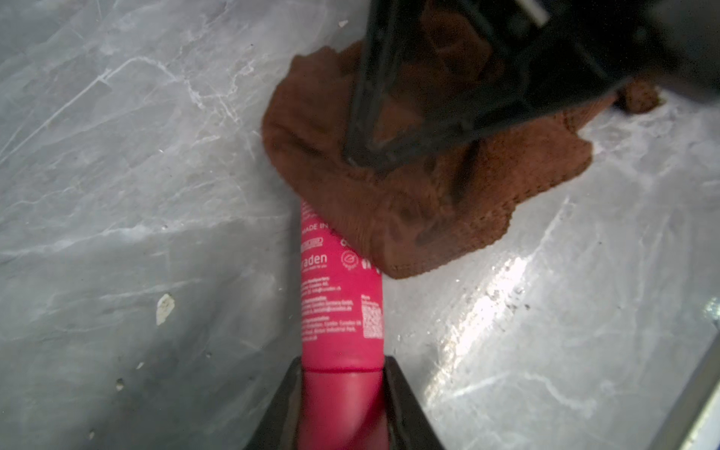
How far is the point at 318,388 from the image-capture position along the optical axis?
81 mm

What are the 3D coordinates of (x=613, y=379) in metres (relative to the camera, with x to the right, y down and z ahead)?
(0.110, 0.062, 0.113)

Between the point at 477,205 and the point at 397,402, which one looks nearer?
the point at 397,402

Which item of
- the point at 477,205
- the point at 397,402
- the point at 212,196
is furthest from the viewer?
the point at 212,196

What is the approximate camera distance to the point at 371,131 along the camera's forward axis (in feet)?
0.332

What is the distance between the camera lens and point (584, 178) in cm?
13.3

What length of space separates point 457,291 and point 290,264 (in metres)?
0.081

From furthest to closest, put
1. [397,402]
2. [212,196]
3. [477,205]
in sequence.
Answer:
[212,196]
[477,205]
[397,402]

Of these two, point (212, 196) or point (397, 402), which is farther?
point (212, 196)

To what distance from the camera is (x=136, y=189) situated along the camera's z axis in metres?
0.132

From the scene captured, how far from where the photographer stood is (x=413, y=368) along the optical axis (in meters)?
0.114

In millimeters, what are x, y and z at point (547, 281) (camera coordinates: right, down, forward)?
(88, 25, 122)

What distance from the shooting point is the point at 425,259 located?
106 millimetres

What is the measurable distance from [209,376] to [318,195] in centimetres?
9.3

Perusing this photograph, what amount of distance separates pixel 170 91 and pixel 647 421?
0.914 ft

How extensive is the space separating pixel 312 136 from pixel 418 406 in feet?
0.327

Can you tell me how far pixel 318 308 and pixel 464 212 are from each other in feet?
0.230

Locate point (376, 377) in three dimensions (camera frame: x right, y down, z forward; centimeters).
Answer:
(0.5, 4.8, 8.4)

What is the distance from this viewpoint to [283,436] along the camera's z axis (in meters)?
0.066

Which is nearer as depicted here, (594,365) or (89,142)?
(594,365)

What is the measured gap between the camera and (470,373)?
114 mm

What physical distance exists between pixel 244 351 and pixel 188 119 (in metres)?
0.123

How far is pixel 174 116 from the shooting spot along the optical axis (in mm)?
141
